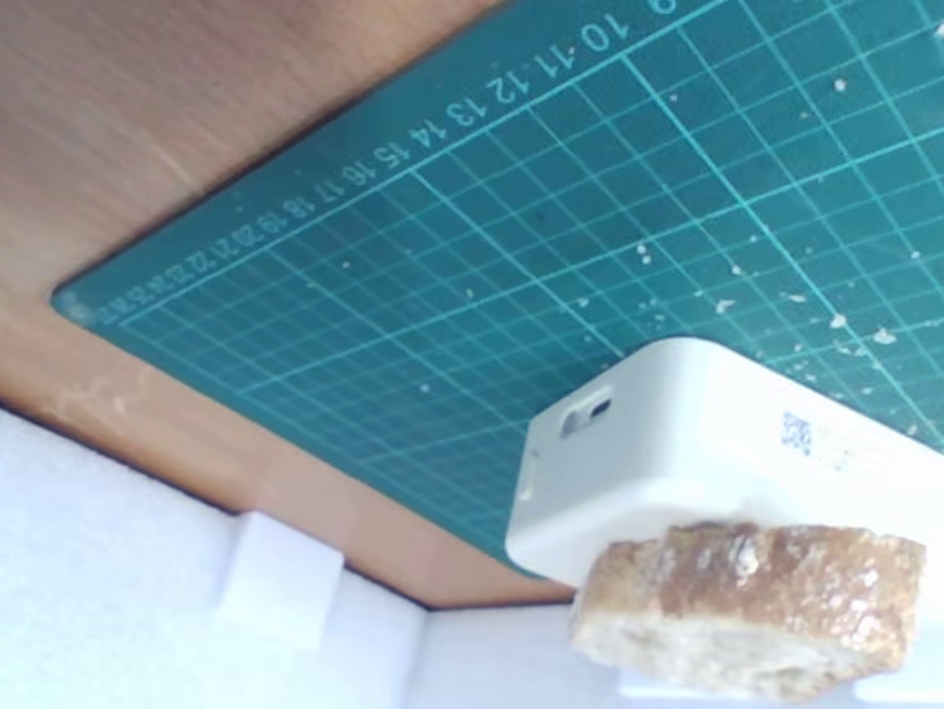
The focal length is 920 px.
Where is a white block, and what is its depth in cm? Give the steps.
Pixel: (286, 568)
Edge pixels: (263, 635), (294, 529)
Size in the image = √((294 - 263)² + (635 - 529)²) = 110 px
Real size ≈ 7.1 cm
Distance = focal length · real size / size in the image = 920 · 7.1 / 110 = 59.4 cm
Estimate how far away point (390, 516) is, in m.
0.547
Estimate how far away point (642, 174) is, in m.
0.255
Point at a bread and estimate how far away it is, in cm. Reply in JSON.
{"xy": [744, 608], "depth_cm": 27.0}
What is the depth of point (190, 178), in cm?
30.3
